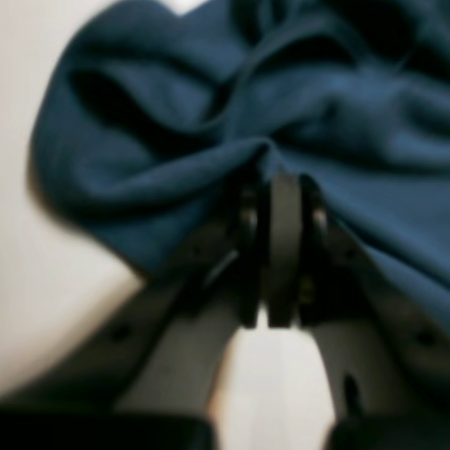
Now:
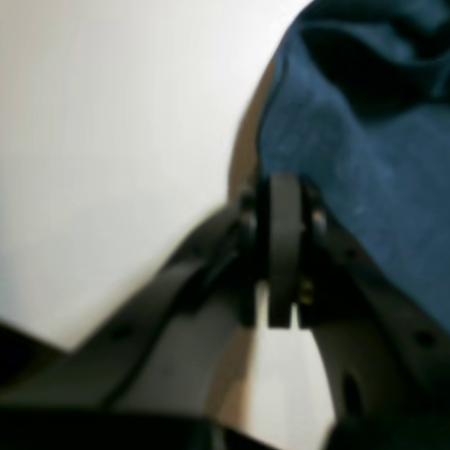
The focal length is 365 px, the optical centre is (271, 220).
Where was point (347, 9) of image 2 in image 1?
[206, 132]
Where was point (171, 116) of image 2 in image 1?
[5, 252]
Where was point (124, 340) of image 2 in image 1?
on the gripper
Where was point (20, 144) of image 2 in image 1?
out of view
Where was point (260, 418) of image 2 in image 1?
out of view
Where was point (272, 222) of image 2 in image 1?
on the gripper
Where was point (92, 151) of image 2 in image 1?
out of view
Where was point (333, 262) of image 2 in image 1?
on the gripper
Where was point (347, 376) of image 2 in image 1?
on the gripper
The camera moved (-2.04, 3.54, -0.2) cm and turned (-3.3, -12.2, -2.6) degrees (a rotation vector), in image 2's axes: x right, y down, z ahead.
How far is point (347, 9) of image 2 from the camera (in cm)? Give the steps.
In image 1: (206, 132)
Lens distortion: small
Corrected for the turn = (206, 132) rotated by (3.3, 12.2, 2.6) degrees = (289, 110)
Shift in y = 110 - 9 = 101 px
Pixels from centre = 110 - 220 = -110 px
Depth = (focal length * move down - pixels from centre * move ahead) / shift = (365 * 3.54 - (-110) * (-0.2)) / 101 = (1292.1 - 22) / 101 = 1270.1 / 101 = 12.6 cm
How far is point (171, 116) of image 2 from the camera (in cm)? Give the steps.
In image 1: (5, 252)
Lens distortion: small
Corrected for the turn = (5, 252) rotated by (3.3, 12.2, 2.6) degrees = (109, 219)
Shift in y = 219 - 116 = 103 px
Pixels from centre = 219 - 220 = -1 px
Depth = (focal length * move down - pixels from centre * move ahead) / shift = (365 * 3.54 - (-1) * (-0.2)) / 103 = (1292.1 - 0.2) / 103 = 1291.9 / 103 = 12.5 cm
